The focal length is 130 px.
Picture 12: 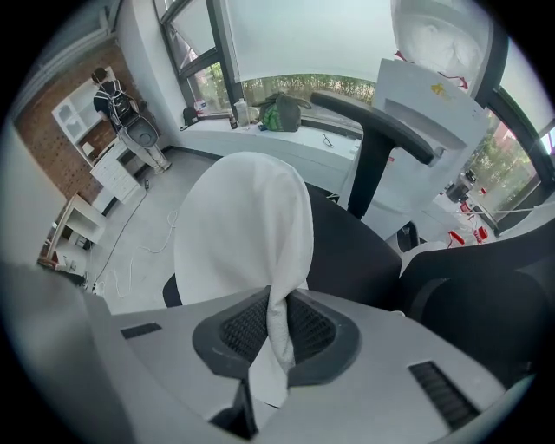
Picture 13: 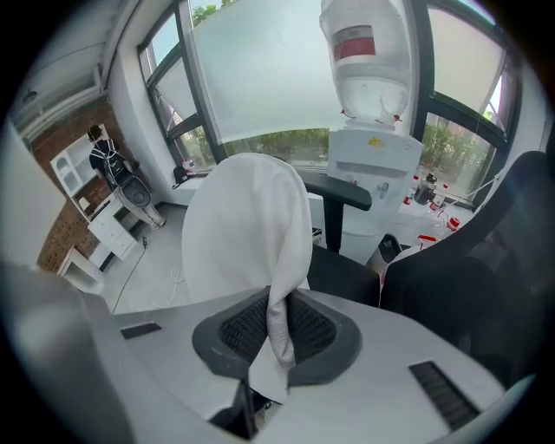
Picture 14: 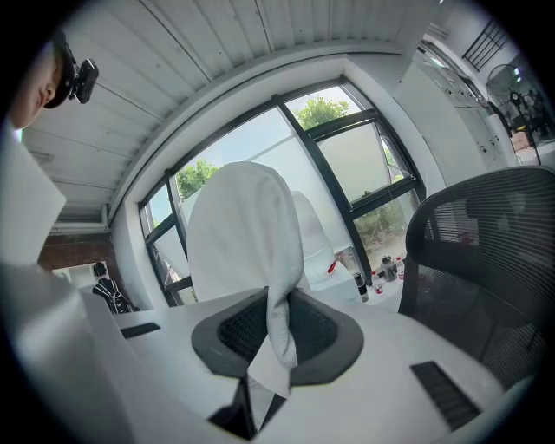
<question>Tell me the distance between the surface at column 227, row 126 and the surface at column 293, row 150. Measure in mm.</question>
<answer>900mm.</answer>
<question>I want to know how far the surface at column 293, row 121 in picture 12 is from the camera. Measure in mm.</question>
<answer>771mm.</answer>
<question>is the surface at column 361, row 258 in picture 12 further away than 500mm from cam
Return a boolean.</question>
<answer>False</answer>
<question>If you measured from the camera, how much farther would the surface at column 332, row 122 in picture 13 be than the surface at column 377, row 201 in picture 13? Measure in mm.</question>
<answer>334mm.</answer>
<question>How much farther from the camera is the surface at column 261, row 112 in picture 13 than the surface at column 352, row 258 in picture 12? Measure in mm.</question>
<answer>577mm.</answer>
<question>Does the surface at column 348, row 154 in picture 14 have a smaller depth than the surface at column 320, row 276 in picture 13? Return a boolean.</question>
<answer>False</answer>
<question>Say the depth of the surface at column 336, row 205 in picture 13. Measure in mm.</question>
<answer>347mm.</answer>
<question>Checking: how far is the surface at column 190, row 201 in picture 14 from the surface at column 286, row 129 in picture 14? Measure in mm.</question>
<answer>1396mm.</answer>
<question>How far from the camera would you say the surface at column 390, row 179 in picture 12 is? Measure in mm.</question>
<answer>344mm.</answer>
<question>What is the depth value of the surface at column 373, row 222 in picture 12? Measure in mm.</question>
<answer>503mm.</answer>
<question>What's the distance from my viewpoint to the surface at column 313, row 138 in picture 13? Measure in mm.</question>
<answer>924mm.</answer>
